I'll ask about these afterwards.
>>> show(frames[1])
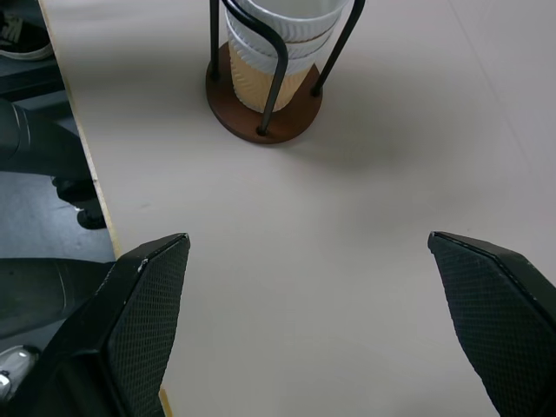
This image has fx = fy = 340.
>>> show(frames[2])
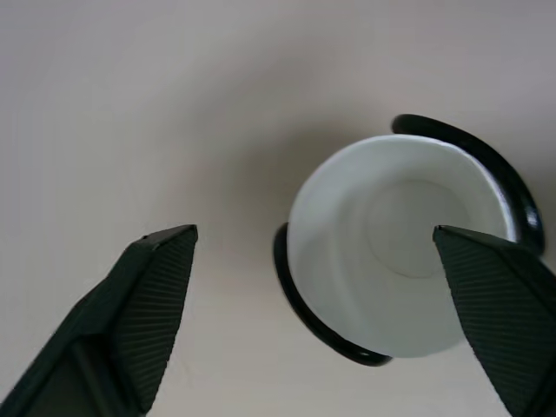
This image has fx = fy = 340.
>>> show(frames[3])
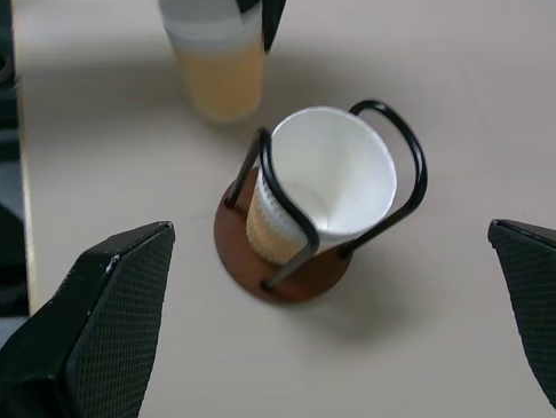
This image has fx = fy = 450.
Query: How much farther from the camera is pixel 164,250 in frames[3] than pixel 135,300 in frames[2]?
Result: 3.3cm
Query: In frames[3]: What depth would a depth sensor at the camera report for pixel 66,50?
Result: about 34.4cm
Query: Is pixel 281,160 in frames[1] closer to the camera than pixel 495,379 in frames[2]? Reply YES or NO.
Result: NO
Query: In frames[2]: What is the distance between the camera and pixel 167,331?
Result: about 7.7cm
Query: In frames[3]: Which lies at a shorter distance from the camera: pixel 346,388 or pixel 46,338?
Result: pixel 46,338
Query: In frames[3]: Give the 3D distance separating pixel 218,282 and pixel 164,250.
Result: about 21.9cm
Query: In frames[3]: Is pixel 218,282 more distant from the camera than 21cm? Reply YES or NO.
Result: YES
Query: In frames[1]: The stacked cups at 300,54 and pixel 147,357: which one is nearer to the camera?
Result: pixel 147,357
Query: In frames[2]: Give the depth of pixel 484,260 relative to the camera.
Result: about 7.8cm
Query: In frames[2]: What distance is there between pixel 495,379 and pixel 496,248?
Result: about 3.0cm
